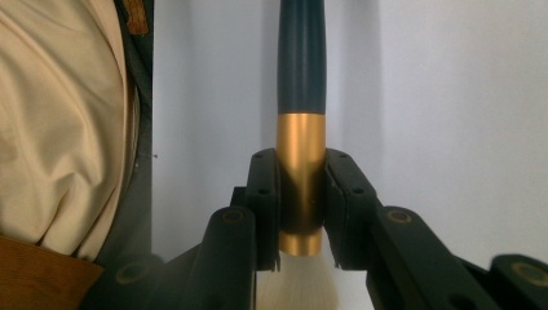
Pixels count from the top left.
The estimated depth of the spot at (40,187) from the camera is 0.21 m.
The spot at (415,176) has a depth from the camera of 0.14 m.
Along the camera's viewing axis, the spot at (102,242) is 0.25 m out.
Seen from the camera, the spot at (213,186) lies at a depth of 0.15 m.
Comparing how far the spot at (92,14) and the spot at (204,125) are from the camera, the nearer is the spot at (204,125).
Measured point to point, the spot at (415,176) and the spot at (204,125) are 0.11 m apart.
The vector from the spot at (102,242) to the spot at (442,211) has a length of 0.27 m.
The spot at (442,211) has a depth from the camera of 0.14 m.
